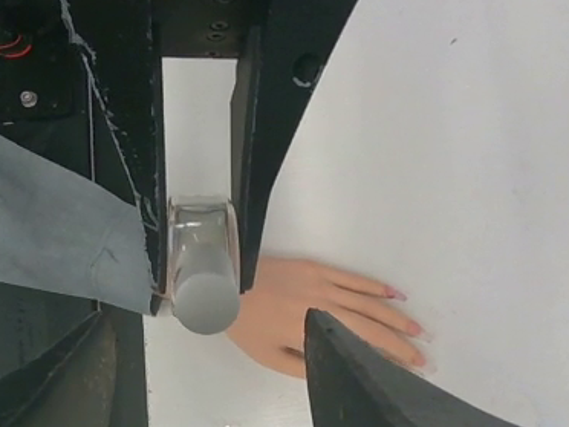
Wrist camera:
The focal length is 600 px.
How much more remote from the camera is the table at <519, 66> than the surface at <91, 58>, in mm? 385 mm
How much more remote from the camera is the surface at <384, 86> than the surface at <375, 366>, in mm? 408 mm
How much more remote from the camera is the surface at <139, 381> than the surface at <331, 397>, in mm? 342 mm
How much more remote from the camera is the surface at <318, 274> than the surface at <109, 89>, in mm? 305 mm
